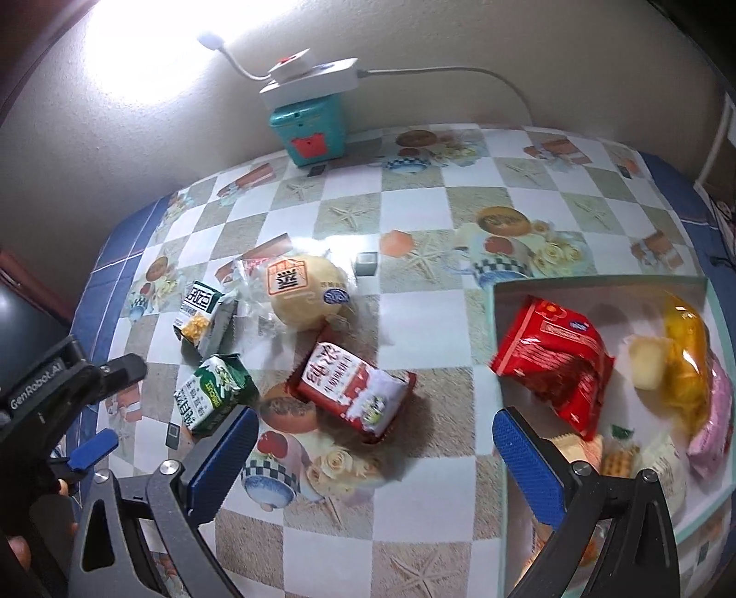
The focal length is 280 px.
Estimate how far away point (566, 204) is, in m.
0.230
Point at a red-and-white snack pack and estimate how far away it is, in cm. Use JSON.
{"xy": [354, 393], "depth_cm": 17.2}
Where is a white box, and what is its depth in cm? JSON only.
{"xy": [498, 294], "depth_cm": 17.8}
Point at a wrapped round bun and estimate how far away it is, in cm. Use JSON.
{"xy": [305, 292], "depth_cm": 18.8}
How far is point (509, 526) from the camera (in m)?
0.136
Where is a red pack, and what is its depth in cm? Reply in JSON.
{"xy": [554, 365], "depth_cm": 13.8}
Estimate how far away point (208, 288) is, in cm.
23.3
